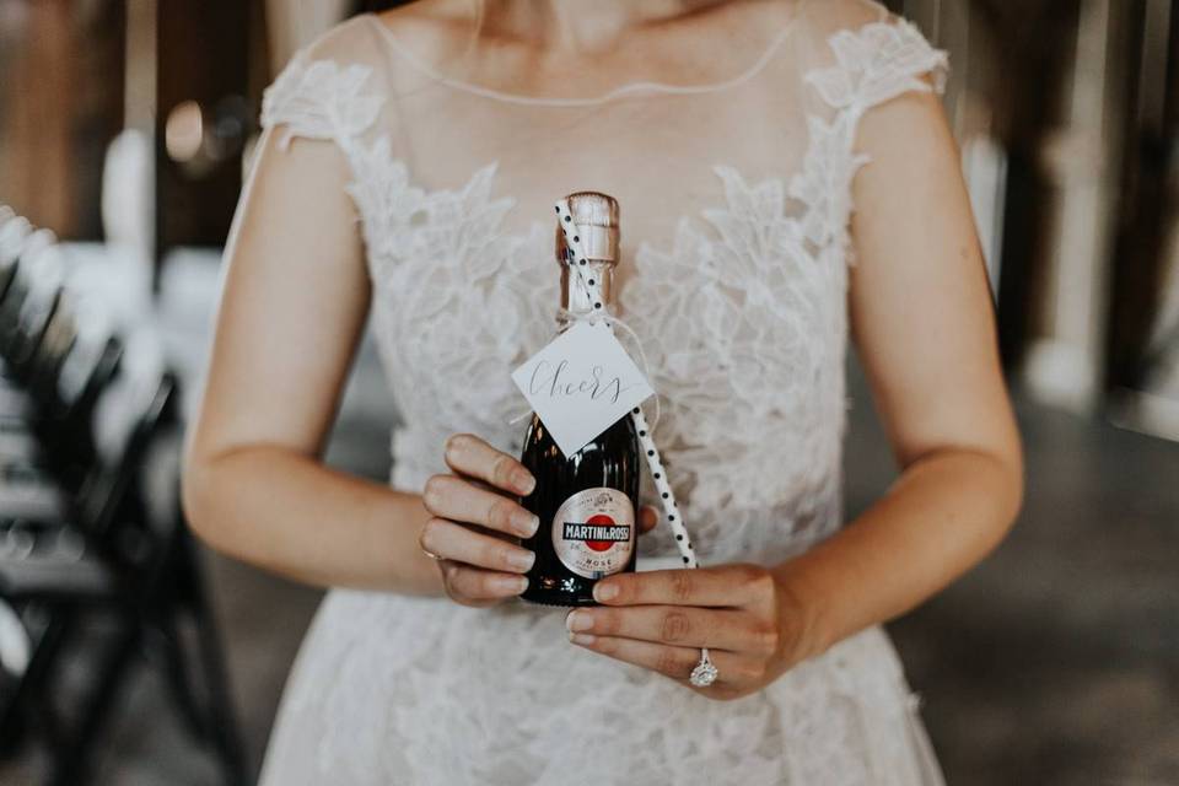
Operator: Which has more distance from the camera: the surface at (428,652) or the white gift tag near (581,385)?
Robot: the surface at (428,652)
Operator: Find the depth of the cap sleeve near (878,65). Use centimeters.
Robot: 109.7 cm
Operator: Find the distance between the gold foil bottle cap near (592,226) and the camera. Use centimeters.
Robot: 91.0 cm
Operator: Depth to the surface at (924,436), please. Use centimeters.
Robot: 107.8 cm
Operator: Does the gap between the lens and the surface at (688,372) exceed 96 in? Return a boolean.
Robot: false
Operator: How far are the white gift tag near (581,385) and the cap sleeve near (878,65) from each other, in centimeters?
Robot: 32.1 cm
